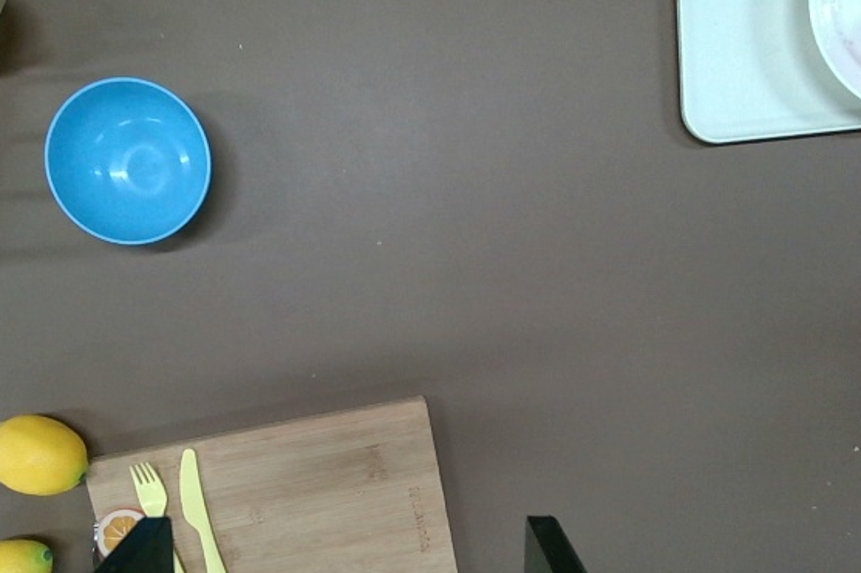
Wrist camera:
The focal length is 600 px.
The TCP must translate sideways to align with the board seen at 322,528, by five centimetres to the left.
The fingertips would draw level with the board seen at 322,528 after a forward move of thirty-nine centimetres.
